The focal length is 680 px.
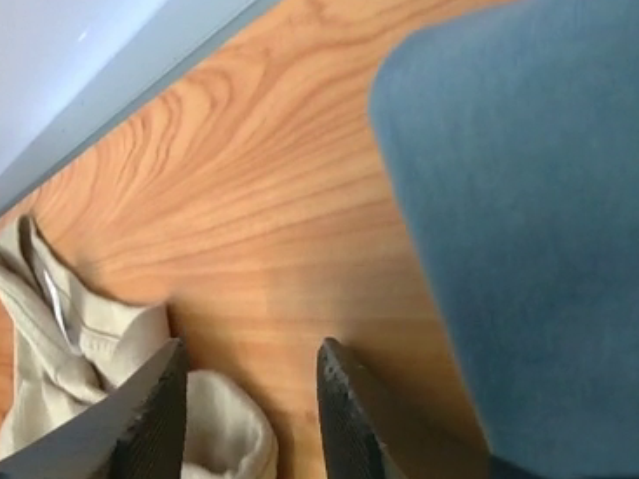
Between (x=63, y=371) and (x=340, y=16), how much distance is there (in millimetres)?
204

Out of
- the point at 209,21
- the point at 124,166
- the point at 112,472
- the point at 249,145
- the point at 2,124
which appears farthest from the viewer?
the point at 2,124

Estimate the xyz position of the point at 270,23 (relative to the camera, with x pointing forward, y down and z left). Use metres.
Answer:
(0.156, -0.049, 0.011)

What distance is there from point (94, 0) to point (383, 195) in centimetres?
13.9

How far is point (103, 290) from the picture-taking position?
0.861ft

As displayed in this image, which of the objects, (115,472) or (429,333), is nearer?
(115,472)

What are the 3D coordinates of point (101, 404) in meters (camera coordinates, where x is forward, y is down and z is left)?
(0.102, 0.026, 0.034)

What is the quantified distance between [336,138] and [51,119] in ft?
0.824

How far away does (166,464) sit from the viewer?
0.112 meters

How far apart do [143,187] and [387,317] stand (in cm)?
11.8

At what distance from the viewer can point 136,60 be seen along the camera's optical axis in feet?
0.799

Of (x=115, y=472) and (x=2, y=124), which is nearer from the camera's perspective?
(x=115, y=472)

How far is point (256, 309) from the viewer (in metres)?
0.173

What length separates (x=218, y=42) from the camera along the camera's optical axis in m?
0.189

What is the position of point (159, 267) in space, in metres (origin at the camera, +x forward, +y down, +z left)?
(0.218, 0.009, 0.053)

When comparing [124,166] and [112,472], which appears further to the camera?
[124,166]

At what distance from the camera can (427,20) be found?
0.119m

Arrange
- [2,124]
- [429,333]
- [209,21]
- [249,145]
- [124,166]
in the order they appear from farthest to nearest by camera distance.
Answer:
[2,124], [124,166], [209,21], [249,145], [429,333]

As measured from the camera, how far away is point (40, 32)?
233 millimetres

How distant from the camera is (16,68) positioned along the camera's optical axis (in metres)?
0.264

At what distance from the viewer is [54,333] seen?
286mm

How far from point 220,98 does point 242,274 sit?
46mm

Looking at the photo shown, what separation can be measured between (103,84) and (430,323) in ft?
0.666
